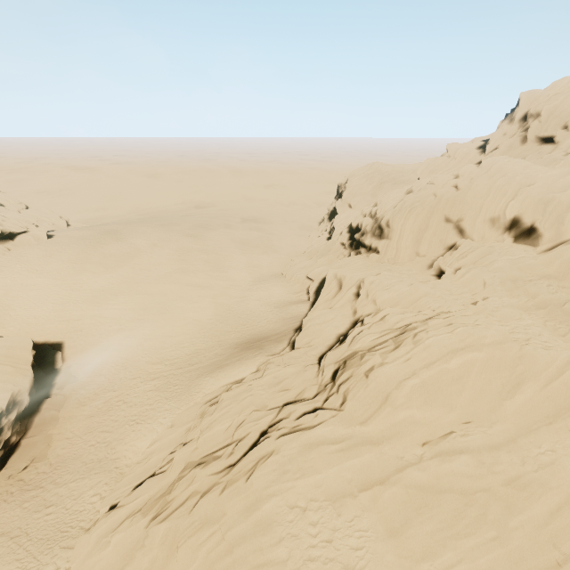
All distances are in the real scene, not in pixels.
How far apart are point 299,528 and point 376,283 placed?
655 inches

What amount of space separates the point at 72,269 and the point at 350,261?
34.5 metres

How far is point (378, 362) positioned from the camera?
13930 millimetres

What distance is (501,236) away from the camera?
2516 cm

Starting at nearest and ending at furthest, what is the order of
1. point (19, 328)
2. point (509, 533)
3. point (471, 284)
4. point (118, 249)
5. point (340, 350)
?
point (509, 533) → point (340, 350) → point (471, 284) → point (19, 328) → point (118, 249)

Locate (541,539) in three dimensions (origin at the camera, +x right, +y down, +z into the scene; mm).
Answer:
(10206, 10100, 11320)

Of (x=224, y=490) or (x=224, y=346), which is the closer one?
(x=224, y=490)

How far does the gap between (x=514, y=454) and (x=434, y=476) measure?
3.76 metres

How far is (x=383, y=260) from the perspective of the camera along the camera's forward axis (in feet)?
102

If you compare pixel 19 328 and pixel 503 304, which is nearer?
pixel 503 304

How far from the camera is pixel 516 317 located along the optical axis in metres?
17.9

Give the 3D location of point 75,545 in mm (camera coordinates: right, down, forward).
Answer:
(-12028, 14939, 16344)

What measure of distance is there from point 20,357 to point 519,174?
43713mm

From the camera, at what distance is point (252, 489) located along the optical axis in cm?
1162

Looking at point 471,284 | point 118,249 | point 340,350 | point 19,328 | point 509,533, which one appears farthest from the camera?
point 118,249

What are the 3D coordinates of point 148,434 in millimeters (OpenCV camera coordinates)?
(-10651, 11622, 22203)

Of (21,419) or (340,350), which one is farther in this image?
(21,419)

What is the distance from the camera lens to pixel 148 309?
3359 cm

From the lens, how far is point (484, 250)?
2381cm

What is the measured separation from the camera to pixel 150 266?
39.6m

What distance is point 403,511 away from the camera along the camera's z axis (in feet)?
36.9

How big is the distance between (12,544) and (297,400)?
62.2 ft

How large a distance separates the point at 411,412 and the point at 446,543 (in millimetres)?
4523
